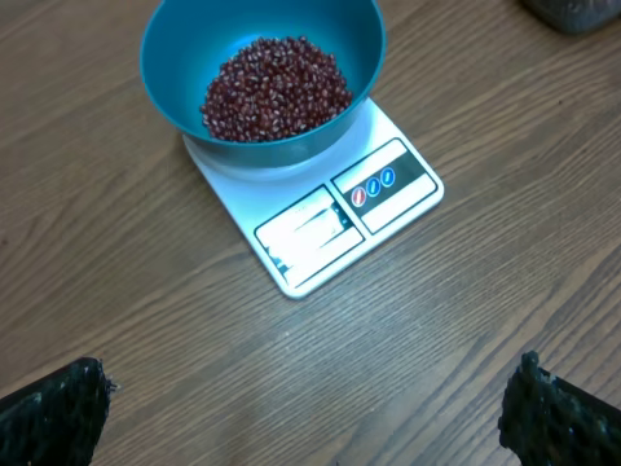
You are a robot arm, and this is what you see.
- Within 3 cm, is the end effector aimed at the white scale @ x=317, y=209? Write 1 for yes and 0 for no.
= 0
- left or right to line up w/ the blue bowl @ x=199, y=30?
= left
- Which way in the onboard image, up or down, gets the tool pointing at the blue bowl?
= up
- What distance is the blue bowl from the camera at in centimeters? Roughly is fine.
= 33
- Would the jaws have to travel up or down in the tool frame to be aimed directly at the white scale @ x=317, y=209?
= down
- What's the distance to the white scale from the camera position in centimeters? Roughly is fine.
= 33
